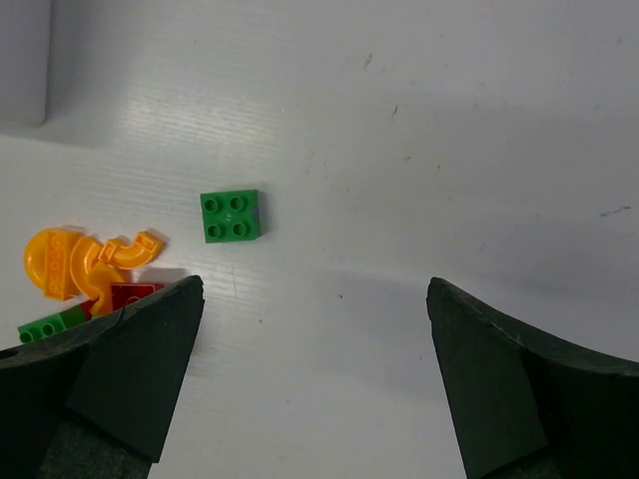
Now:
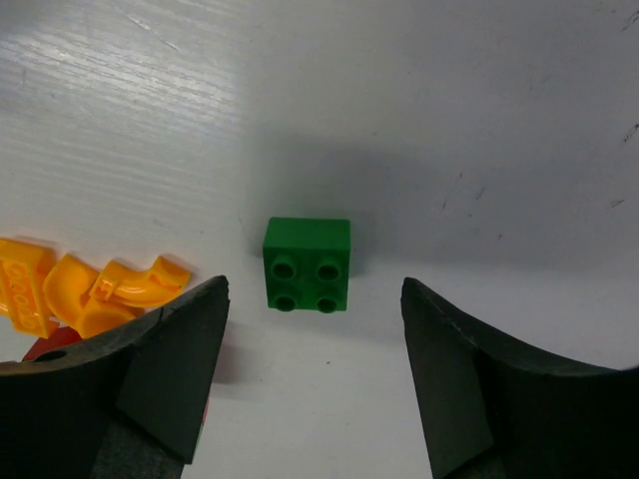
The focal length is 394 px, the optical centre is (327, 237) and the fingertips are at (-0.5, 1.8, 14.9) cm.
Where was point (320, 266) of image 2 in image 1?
[231, 198]
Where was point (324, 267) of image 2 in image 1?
[233, 199]
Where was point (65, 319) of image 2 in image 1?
[77, 282]
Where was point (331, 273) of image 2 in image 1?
[237, 203]
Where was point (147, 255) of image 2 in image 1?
[137, 231]
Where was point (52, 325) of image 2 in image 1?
[67, 292]
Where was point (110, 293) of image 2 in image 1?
[110, 257]
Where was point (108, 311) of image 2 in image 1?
[106, 271]
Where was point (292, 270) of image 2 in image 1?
[215, 204]
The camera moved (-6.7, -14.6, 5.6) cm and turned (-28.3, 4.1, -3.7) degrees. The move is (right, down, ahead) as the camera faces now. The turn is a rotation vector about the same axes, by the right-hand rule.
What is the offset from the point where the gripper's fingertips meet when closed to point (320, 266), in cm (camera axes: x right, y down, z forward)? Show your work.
Same point in image 1: (231, 198)
Lens distortion: small
With the camera's turn undone = (231, 198) rotated by (28.3, -4.1, 3.7) degrees = (187, -42)
Shift in y = -42 − 266 = -308 px
Pixels from centre = -42 − 237 = -279 px
Depth = (focal length × move down − pixels from centre × move ahead) ÷ shift = (394 × (-14.6) − (-279) × 5.6) ÷ (-308) = (-5752.4 − (-1562.4)) ÷ (-308) = -4190 ÷ (-308) = 13.6 cm
Right of the camera = (x − centre x) × depth ÷ focal length = (320 − 327) × 13.6 ÷ 394 = -0.2 cm
Down from the camera = (y − centre y) × depth ÷ focal length = (266 − 237) × 13.6 ÷ 394 = 1.0 cm
Offset = (right, down, depth) − fingertips = (-0.2, 1.0, 13.6) − (-0.5, 1.8, 14.9) = (0.3, -0.8, -1.3) cm
Between the fingers? maybe
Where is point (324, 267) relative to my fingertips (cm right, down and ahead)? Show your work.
Same point in image 1: (233, 199)
Lens distortion: small
With the camera's turn undone = (233, 199) rotated by (28.3, -4.1, 3.7) degrees = (190, -40)
Shift in y = -40 − 267 = -307 px
Pixels from centre = -40 − 237 = -277 px
Depth = (focal length × move down − pixels from centre × move ahead) ÷ shift = (394 × (-14.6) − (-277) × 5.6) ÷ (-307) = (-5752.4 − (-1551.2)) ÷ (-307) = -4201.2 ÷ (-307) = 13.7 cm
Right of the camera = (x − centre x) × depth ÷ focal length = (324 − 327) × 13.7 ÷ 394 = -0.1 cm
Down from the camera = (y − centre y) × depth ÷ focal length = (267 − 237) × 13.7 ÷ 394 = 1.0 cm
Offset = (right, down, depth) − fingertips = (-0.1, 1.0, 13.7) − (-0.5, 1.8, 14.9) = (0.4, -0.8, -1.2) cm
Between the fingers? maybe
